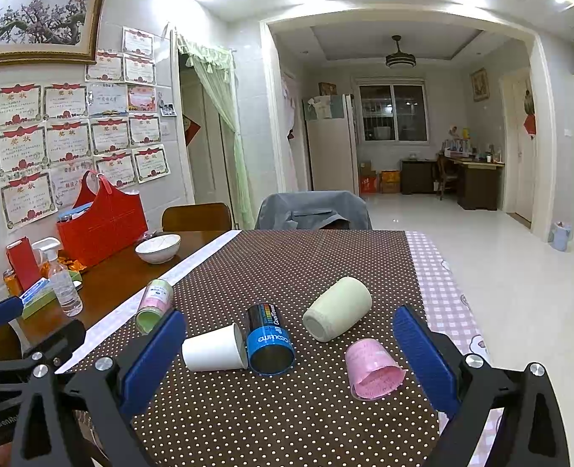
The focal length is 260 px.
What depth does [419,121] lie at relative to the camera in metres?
4.210

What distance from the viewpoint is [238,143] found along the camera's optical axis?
7.928 ft

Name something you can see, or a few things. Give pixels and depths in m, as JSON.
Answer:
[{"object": "pale green cup", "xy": [336, 315], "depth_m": 0.374}, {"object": "white paper cup", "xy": [214, 348], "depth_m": 0.337}, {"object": "pink-and-green cup", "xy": [155, 306], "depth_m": 0.433}, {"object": "pink cup", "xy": [372, 369], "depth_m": 0.264}, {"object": "blue cup", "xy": [269, 340], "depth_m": 0.329}]

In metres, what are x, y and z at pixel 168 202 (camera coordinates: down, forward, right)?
(-0.205, 1.563, -0.766)

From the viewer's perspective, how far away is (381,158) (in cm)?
469.9

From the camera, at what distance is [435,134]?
417.1cm

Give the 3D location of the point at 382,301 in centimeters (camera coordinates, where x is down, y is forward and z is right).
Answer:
(13.2, 47.5, 18.7)

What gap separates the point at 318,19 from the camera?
1980mm

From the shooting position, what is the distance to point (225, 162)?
8.247ft

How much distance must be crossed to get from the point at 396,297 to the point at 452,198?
435.9cm

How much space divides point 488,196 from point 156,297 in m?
4.215

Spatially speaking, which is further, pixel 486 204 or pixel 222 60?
pixel 486 204

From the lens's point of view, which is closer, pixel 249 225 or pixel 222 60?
pixel 222 60

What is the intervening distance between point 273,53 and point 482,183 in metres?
3.314

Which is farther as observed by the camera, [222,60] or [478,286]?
[222,60]

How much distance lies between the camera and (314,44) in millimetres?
3104

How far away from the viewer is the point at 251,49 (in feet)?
7.082

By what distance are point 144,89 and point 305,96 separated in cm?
311.2
